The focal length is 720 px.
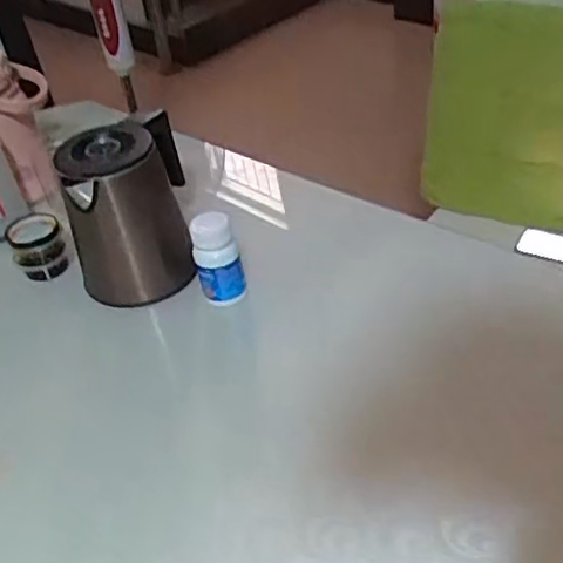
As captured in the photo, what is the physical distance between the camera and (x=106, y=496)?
26.53 inches

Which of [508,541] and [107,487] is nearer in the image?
[508,541]

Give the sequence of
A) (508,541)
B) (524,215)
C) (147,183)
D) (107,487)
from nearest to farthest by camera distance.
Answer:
(508,541) < (107,487) < (147,183) < (524,215)

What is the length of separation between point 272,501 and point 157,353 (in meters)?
0.317

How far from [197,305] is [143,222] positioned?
0.388 ft

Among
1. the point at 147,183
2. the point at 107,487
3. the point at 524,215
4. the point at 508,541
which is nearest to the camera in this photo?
the point at 508,541

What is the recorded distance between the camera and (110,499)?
2.205 ft

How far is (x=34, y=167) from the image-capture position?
1.075 m

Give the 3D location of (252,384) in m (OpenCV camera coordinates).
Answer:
(-0.035, 0.127, 0.891)

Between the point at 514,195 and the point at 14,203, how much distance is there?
0.891m

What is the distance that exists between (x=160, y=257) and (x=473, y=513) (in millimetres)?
465

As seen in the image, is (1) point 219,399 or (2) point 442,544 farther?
(1) point 219,399

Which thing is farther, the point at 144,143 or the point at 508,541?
the point at 144,143

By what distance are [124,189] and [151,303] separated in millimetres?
145

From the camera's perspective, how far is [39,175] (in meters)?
1.077

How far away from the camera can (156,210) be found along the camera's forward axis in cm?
85.3

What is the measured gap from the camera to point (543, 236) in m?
1.353

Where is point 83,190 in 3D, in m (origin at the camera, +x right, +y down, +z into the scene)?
(-0.215, -0.098, 0.817)

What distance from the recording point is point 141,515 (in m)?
0.651

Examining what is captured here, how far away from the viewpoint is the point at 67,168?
81.4 centimetres

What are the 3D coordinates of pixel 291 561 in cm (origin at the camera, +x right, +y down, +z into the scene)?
(0.8, 23.3, 58.6)

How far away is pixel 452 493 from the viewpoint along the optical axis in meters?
0.630

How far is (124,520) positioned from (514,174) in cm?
104.1
